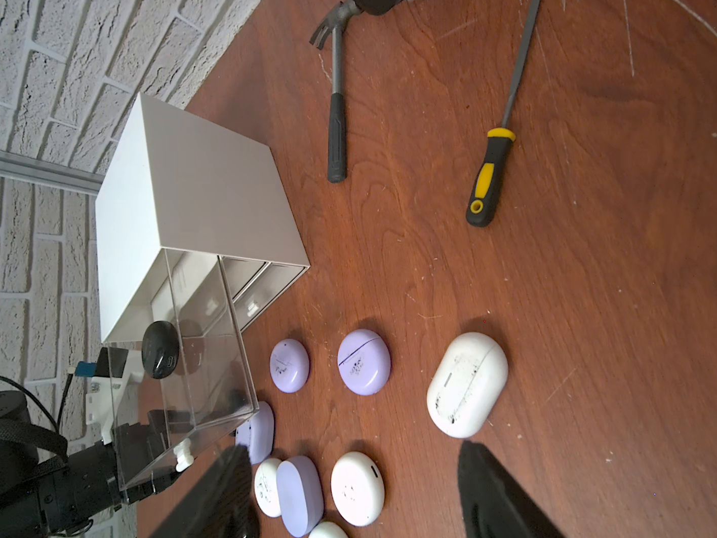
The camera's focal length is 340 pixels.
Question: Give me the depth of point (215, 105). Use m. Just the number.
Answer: 0.53

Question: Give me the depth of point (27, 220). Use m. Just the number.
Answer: 0.67

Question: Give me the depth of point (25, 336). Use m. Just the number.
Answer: 0.63

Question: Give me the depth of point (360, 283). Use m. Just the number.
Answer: 0.31

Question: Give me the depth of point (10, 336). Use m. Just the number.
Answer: 0.61

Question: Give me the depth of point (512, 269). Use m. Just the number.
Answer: 0.22

